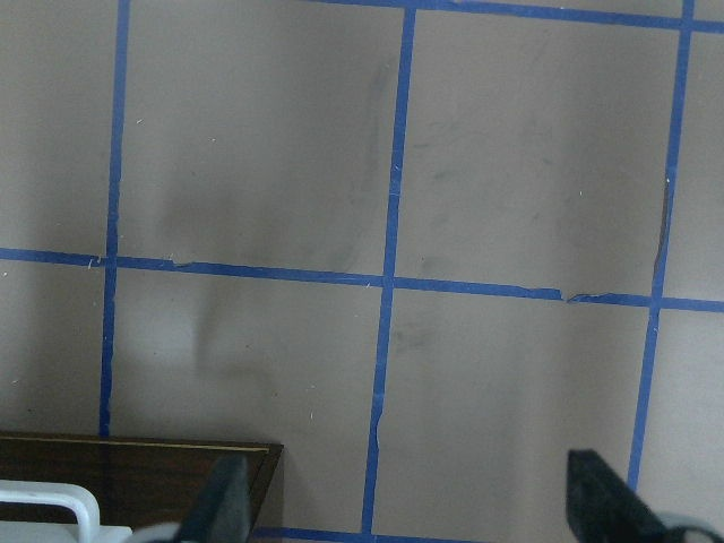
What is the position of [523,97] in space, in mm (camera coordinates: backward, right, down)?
(-453, 134, -148)

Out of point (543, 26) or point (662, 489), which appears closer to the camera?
point (543, 26)

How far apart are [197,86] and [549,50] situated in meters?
0.30

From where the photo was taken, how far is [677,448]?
1.571ft

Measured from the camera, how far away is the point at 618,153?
45.7cm

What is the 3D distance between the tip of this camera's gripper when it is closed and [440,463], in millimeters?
346

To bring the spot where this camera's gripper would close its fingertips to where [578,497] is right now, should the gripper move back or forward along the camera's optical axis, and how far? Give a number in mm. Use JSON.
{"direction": "back", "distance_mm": 22}

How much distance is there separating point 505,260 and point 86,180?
1.230 feet

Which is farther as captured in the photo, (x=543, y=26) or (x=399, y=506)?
(x=399, y=506)

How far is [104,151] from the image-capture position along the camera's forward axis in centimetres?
45.5

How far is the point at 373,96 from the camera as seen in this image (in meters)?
0.45

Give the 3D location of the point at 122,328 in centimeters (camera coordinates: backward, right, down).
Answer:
(-46.9, -22.1, 5.4)

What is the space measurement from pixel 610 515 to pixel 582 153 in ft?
1.30

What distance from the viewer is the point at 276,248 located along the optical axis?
463mm

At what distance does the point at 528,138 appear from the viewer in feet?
1.50

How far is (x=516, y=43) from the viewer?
44.9 cm

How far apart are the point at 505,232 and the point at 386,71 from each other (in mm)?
174

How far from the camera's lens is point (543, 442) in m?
0.48

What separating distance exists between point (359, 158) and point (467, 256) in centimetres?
12.8

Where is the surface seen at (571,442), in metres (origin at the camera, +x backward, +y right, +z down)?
(-0.478, 0.186, 0.160)

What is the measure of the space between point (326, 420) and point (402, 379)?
0.257 ft

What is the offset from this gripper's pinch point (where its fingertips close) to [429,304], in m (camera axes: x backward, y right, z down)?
(-0.308, 0.043, -0.027)

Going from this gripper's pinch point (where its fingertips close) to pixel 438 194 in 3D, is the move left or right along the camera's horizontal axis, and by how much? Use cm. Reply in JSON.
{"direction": "right", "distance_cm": 5.0}

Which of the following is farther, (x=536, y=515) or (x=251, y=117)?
(x=536, y=515)

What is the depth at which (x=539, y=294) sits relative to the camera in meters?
0.47
